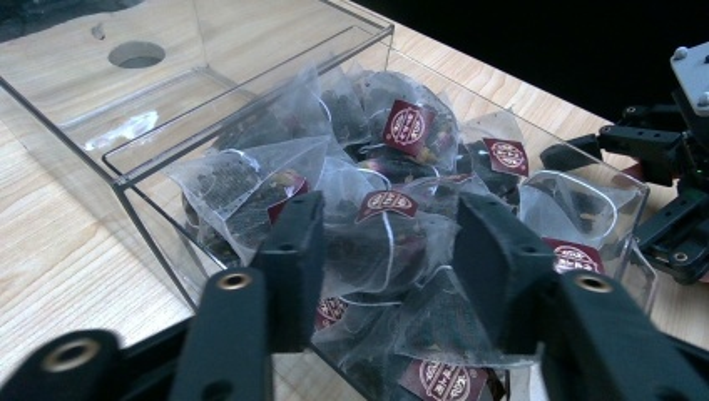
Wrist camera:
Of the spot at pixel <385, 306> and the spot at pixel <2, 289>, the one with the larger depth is the spot at pixel <2, 289>.
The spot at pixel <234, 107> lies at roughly 5.5 inches from the camera.
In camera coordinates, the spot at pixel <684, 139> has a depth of 8.7 inches.
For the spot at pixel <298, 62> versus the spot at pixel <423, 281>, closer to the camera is the spot at pixel <423, 281>.
